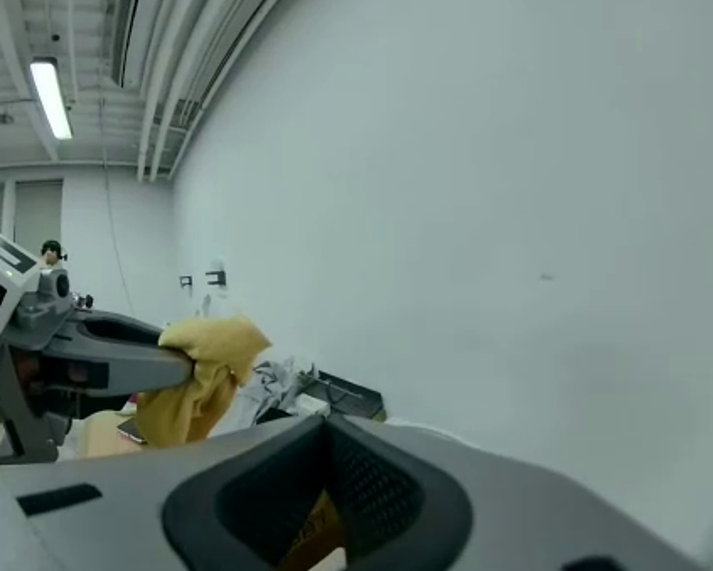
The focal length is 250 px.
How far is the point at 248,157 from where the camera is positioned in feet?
3.842

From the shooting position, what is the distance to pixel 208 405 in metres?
0.177

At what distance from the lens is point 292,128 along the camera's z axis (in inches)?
35.47

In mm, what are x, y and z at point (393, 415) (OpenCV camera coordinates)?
(113, 372, 685)

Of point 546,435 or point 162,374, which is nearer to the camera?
point 162,374

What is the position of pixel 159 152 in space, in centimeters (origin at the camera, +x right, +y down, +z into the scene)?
(-205.0, -145.8, 206.4)

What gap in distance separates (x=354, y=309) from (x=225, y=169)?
1.329 m

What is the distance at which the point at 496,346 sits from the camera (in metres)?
0.494

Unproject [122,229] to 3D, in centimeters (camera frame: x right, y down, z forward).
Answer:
(-297.9, -75.8, 244.7)

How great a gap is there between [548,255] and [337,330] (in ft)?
2.002

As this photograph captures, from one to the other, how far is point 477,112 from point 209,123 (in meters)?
2.021

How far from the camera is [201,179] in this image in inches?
69.92

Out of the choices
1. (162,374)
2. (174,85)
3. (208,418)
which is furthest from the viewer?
(174,85)

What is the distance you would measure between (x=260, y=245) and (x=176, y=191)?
8.112 ft

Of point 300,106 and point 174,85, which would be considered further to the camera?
point 174,85

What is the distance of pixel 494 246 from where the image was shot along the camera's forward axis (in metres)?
0.485

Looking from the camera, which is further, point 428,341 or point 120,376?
point 428,341

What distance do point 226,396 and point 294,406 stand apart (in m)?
0.560

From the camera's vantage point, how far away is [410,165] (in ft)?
1.948

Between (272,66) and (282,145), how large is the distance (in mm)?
497

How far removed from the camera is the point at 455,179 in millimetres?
524

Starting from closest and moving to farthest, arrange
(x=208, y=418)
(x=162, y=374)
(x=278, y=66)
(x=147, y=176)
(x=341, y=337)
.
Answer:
1. (x=162, y=374)
2. (x=208, y=418)
3. (x=341, y=337)
4. (x=278, y=66)
5. (x=147, y=176)

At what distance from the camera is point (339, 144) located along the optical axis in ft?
2.441
